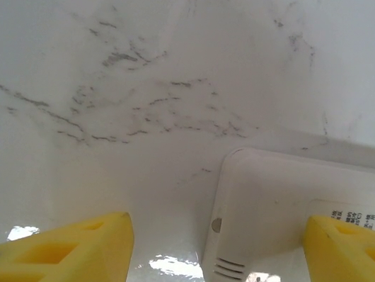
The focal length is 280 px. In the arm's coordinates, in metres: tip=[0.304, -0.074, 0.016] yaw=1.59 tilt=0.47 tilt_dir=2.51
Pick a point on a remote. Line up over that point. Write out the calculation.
Remote: pixel (289, 203)
Spot straight below the gripper: (219, 228)
Gap right in the image: about 0.019 m
Gap up in the image: about 0.011 m
Image right, in the arm's axes = (cos(yaw), sin(yaw)) = (cos(1.59), sin(1.59)) = (-0.019, 1.000)
Image up, in the arm's axes = (-sin(yaw), cos(yaw)) = (-1.000, -0.019)
Move = gap right * image right + gap up * image up = 0.019 * (-0.019, 1.000) + 0.011 * (-1.000, -0.019) = (-0.011, 0.019) m
New position = tip + move = (0.304, -0.074) + (-0.011, 0.019) = (0.293, -0.055) m
Distance to move = sqrt((-0.011)^2 + 0.019^2) = 0.022 m
Lined up already (within 0.02 m)? 0.022 >= 0.02, so no
